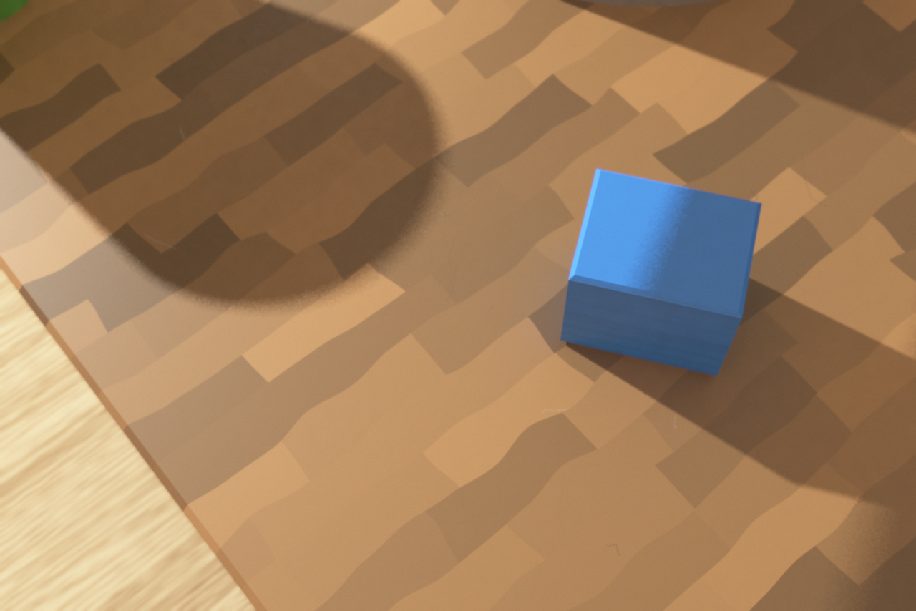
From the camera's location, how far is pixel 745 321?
0.332m

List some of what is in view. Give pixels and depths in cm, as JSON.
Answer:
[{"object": "block", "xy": [660, 272], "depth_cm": 29.7}]

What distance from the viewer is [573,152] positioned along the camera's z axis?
1.178ft

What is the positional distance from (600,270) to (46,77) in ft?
0.633

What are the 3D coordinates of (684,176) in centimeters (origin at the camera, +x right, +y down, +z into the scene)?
(6.7, -3.8, 35.4)

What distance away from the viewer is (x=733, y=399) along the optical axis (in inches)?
12.64

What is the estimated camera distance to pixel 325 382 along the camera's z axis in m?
0.325

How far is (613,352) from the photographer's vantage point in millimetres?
327

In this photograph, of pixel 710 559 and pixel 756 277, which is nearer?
pixel 710 559

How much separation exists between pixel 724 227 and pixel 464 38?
0.120 meters

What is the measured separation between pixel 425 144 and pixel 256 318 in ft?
0.246

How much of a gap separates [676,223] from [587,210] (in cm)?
2.3

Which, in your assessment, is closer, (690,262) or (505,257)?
(690,262)

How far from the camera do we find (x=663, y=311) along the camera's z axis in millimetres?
299

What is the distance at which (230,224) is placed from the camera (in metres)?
0.349

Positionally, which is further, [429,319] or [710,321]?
[429,319]

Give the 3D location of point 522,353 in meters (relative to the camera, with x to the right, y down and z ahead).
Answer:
(0.018, 0.013, 0.328)

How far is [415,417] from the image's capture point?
320 mm
